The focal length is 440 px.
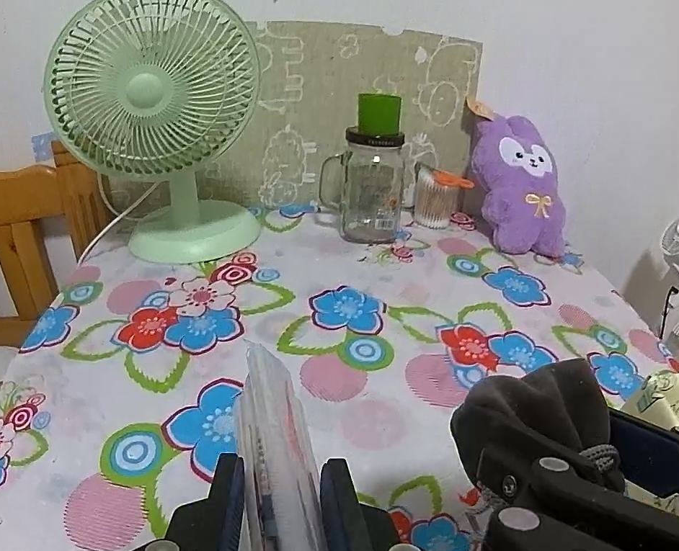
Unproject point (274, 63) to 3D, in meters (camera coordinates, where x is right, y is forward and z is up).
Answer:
(-0.081, 0.582, 0.307)

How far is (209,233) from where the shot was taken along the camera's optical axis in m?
0.527

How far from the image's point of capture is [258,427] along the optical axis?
0.113 meters

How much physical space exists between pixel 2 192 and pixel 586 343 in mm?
828

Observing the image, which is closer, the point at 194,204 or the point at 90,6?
the point at 90,6

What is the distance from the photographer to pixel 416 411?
32.0cm

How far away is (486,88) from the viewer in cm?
63.0

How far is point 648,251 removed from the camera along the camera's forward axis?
80.4 centimetres

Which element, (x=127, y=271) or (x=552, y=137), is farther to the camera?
(x=552, y=137)

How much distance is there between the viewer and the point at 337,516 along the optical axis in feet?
0.267

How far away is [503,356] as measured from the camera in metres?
0.387

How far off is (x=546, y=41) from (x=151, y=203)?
27.05 inches

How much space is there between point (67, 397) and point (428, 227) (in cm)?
51.5

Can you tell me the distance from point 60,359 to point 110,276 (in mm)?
153

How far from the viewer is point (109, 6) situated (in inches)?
12.72

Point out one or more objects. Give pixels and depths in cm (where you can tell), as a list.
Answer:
- flowered table (346, 311): 43.1 cm
- clear plastic packet (274, 426)

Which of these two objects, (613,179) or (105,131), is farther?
(613,179)

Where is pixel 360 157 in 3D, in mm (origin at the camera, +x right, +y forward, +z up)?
(28, 525, 143)
